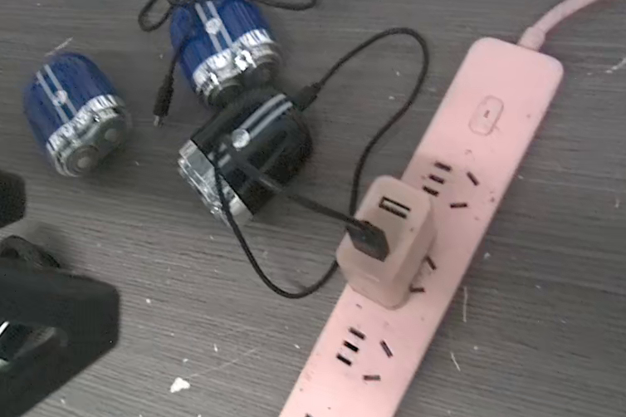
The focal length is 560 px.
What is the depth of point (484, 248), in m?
0.273
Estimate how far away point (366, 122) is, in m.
0.312
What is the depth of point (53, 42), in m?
0.402
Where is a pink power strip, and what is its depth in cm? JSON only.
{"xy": [365, 356], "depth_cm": 25.3}
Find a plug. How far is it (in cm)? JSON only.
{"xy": [393, 208], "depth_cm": 23.1}
